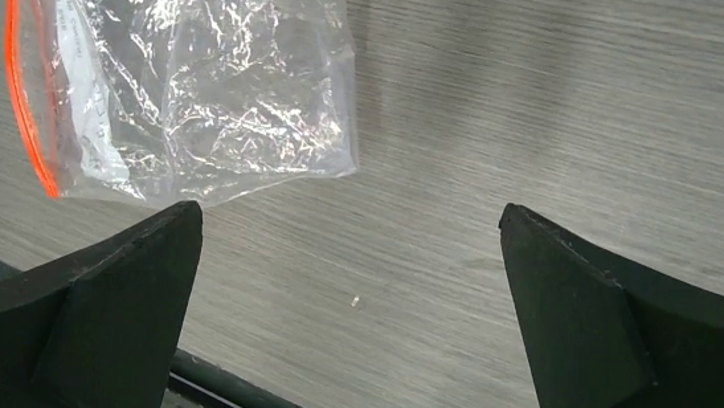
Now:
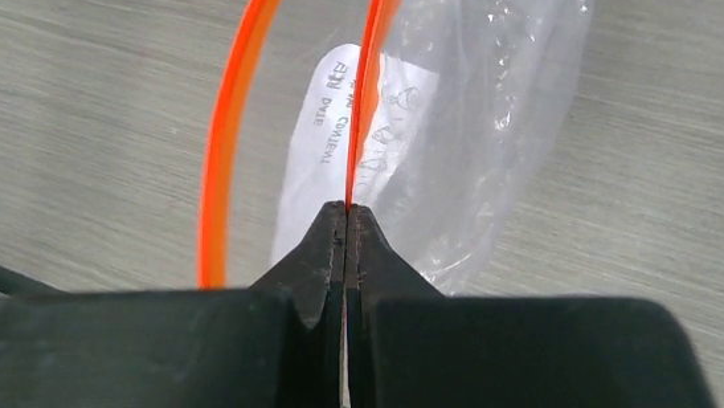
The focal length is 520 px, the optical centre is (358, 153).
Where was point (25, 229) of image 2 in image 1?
out of view
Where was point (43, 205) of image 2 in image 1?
out of view
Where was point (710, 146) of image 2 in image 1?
[664, 55]
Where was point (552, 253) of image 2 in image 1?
[447, 208]
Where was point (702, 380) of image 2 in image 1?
on the gripper
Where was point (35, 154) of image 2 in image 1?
out of view
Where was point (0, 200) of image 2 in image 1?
out of view
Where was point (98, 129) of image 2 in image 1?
out of view
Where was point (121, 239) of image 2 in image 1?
out of view
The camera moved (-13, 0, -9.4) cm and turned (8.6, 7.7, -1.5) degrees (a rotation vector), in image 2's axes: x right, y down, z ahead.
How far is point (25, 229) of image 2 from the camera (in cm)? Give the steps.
Same point in image 1: out of view, so can't triangulate
Depth by eye ≈ 47.1 cm
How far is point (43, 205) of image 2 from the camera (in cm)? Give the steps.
Same point in image 1: out of view, so can't triangulate
Depth by eye ≈ 46.4 cm
